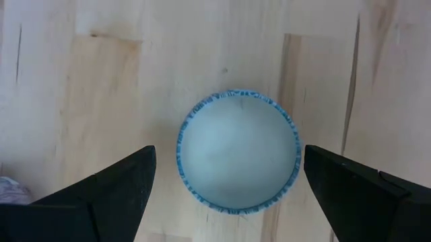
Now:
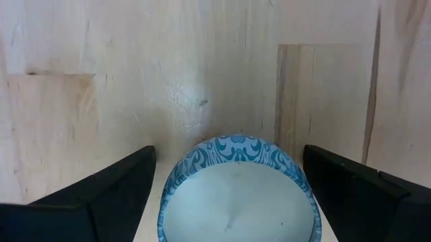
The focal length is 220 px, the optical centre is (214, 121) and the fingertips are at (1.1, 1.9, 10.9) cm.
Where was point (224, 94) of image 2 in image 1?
[241, 67]
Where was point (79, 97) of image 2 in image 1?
[127, 58]
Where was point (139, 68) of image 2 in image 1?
[178, 42]
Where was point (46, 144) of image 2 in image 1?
[92, 92]
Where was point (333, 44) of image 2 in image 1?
[324, 38]
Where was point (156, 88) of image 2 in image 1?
[189, 57]
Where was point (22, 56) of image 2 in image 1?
[88, 20]
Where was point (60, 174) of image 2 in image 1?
[96, 128]
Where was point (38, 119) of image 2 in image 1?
[90, 71]
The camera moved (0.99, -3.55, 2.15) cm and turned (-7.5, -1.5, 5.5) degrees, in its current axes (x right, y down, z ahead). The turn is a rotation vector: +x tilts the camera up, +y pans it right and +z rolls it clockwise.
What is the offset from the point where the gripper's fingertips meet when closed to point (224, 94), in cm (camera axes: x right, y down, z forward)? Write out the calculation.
In image 1: (241, 67)
Lens distortion: small
Without the rotation = (241, 67) rotated by (7.5, 1.5, -5.5) degrees = (241, 32)
Shift in y = 32 - 94 = -62 px
Pixels from centre = 32 - 121 = -89 px
Depth = (focal length · move down - pixels from centre · move ahead) / shift = (220 · (-3.55) - (-89) · 2.15) / (-62) = (-781 - (-191.35)) / (-62) = -589.65 / (-62) = 9.5 cm
Right of the camera = (x - centre x) · depth / focal length = (224 - 214) · 9.5 / 220 = 0.4 cm
Down from the camera = (y - centre y) · depth / focal length = (94 - 121) · 9.5 / 220 = -1.2 cm
From the fingertips = (right, down, depth) - fingertips = (0.4, -1.2, 9.5) - (1.1, 1.9, 10.9) = (-0.7, -3.1, -1.4) cm
Between the fingers? no
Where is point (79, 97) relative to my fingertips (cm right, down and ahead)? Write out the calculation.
In image 1: (127, 58)
Lens distortion: small
Without the rotation = (127, 58) rotated by (7.5, 1.5, -5.5) degrees = (123, 35)
Shift in y = 35 - 97 = -62 px
Pixels from centre = 35 - 121 = -86 px
Depth = (focal length · move down - pixels from centre · move ahead) / shift = (220 · (-3.55) - (-86) · 2.15) / (-62) = (-781 - (-184.9)) / (-62) = -596.1 / (-62) = 9.6 cm
Right of the camera = (x - centre x) · depth / focal length = (79 - 214) · 9.6 / 220 = -5.9 cm
Down from the camera = (y - centre y) · depth / focal length = (97 - 121) · 9.6 / 220 = -1.0 cm
From the fingertips = (right, down, depth) - fingertips = (-5.9, -1.0, 9.6) - (1.1, 1.9, 10.9) = (-7.0, -2.9, -1.3) cm
Between the fingers? no
